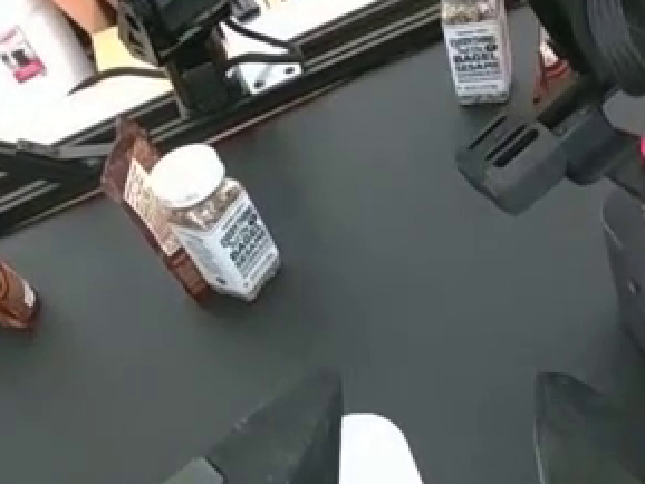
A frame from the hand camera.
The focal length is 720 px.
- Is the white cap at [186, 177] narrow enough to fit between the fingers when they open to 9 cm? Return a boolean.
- True
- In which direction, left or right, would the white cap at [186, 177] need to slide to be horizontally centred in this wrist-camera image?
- Right.
